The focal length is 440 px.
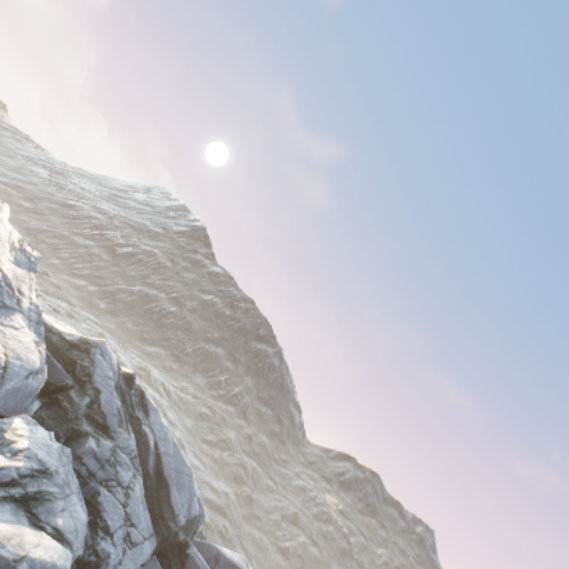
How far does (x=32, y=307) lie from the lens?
18.1 meters

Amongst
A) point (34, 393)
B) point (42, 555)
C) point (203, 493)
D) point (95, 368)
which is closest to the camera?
point (42, 555)

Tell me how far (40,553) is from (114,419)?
31.5ft

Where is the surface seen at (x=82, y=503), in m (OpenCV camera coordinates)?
(-7.82, 8.42, 16.02)

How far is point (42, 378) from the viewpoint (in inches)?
666

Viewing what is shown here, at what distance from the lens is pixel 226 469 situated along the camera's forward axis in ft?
222

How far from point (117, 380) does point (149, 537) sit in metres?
7.98

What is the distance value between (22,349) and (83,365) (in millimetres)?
6850

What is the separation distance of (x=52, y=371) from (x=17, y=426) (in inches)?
231

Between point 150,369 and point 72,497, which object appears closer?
point 72,497

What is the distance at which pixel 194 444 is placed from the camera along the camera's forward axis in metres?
65.0

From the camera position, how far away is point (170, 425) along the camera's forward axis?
58261 millimetres

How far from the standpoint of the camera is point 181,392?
77805 mm

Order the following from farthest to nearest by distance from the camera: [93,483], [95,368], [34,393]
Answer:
[95,368] > [93,483] > [34,393]

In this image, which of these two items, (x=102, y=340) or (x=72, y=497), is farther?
(x=102, y=340)

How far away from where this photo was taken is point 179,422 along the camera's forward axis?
65.6 m

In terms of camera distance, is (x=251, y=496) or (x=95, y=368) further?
(x=251, y=496)

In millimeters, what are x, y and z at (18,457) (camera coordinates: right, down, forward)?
(-9185, 5968, 14045)

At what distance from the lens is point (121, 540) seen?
18.4m

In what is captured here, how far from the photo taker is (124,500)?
19.6m

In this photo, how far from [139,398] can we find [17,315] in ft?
33.9

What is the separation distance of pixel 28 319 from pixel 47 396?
5654mm

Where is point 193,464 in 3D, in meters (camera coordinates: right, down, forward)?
(-12.47, 23.95, 57.61)
